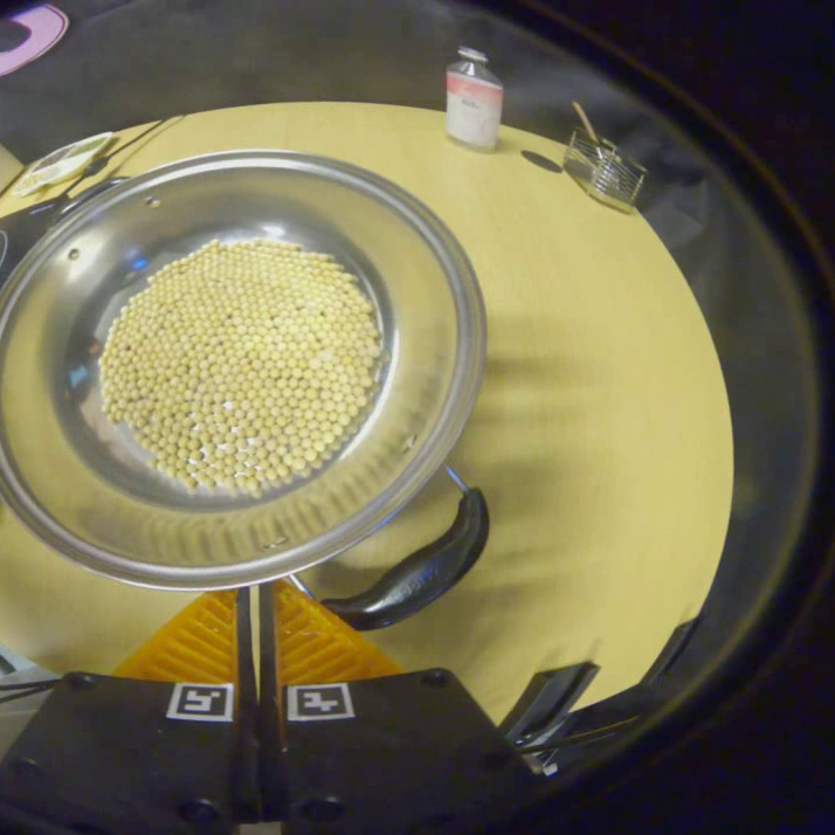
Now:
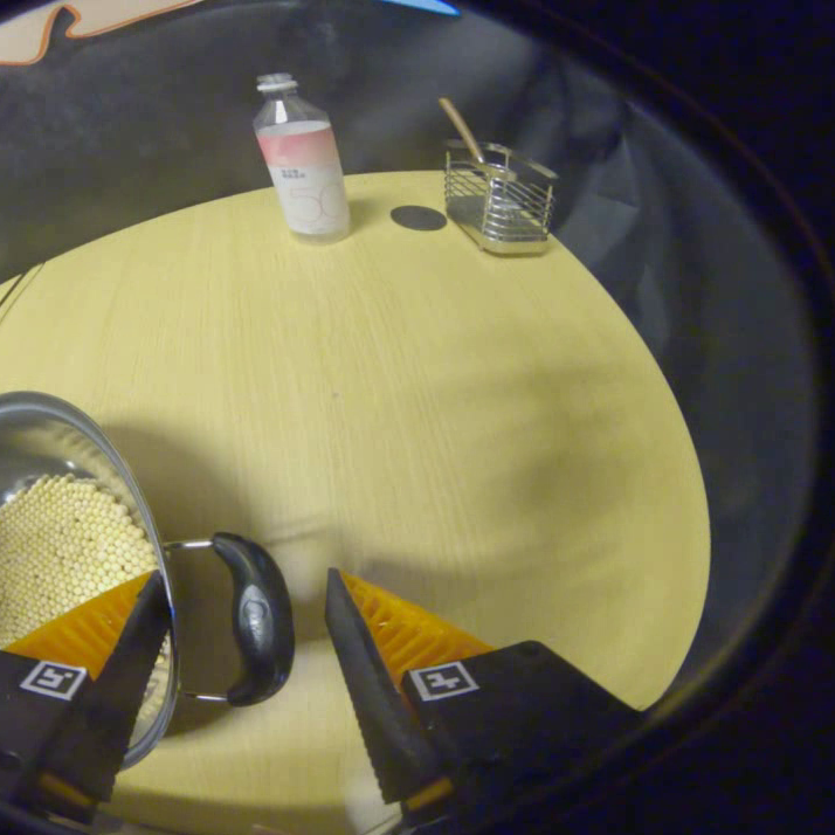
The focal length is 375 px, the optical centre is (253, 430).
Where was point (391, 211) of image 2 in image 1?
[521, 150]
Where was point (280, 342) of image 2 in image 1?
[453, 197]
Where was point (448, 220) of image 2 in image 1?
[563, 170]
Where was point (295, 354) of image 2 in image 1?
[466, 207]
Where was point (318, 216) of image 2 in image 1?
[477, 133]
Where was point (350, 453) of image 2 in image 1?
[511, 270]
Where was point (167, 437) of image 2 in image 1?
hidden
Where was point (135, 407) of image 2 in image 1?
hidden
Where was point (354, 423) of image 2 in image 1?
[512, 255]
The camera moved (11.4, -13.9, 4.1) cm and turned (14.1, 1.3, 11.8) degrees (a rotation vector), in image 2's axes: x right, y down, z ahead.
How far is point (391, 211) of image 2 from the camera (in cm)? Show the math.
Match in image 1: (521, 150)
Lens distortion: too large to triangulate
Depth by eye ~ 32.1 cm
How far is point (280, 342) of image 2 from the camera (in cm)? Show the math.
Match in image 1: (453, 197)
Lens distortion: too large to triangulate
Depth by eye ~ 27.0 cm
